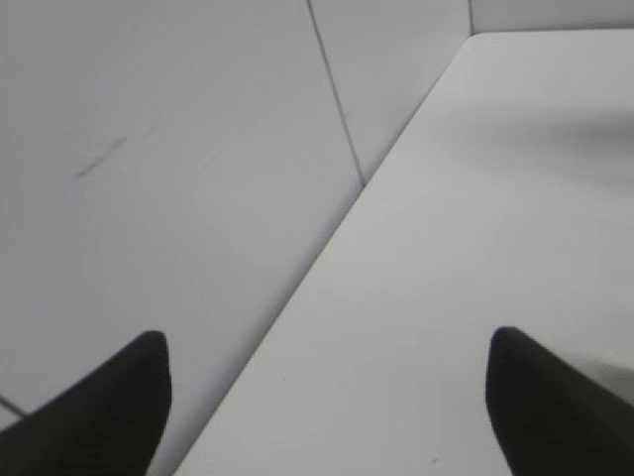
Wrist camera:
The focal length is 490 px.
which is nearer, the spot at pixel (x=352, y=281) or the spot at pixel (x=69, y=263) spot at pixel (x=69, y=263)
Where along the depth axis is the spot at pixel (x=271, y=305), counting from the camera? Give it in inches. 19.2
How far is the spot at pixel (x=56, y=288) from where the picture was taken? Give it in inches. 11.9
